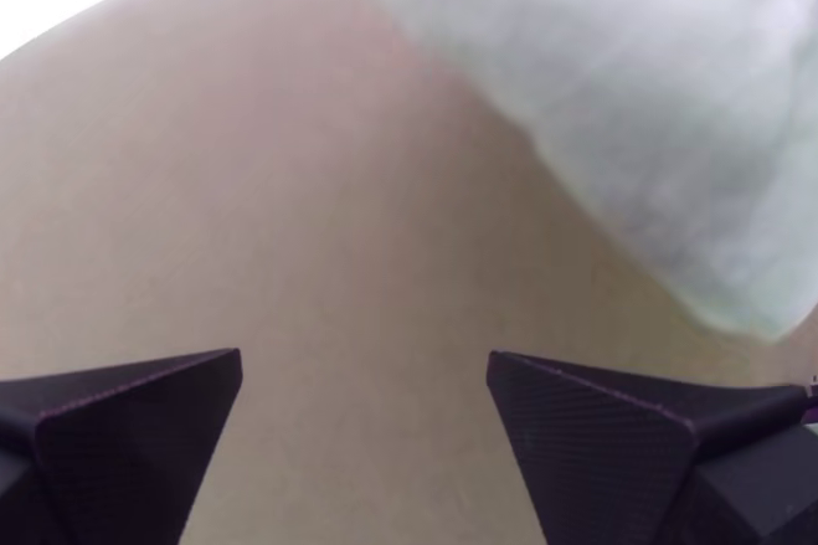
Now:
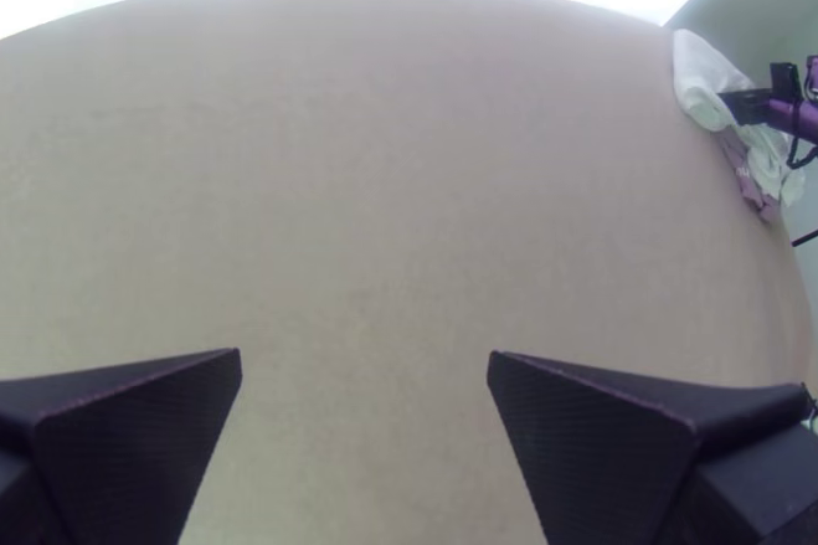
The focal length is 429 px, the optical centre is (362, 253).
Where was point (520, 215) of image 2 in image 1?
[327, 468]
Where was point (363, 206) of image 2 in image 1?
out of view
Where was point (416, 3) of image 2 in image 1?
[85, 60]
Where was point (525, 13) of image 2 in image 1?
out of view
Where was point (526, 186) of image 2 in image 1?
[330, 400]
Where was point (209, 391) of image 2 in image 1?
on the gripper
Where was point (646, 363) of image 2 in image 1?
hidden
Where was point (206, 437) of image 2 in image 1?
on the gripper
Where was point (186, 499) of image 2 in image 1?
on the gripper
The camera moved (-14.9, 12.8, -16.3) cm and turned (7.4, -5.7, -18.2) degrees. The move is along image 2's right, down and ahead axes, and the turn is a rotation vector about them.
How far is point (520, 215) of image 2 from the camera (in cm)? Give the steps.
Same point in image 1: (327, 468)
Lens distortion: too large to triangulate
Estimated depth ≈ 30.9 cm
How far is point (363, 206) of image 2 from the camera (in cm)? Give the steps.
Same point in image 1: out of view, so can't triangulate
Estimated depth ≈ 28.0 cm
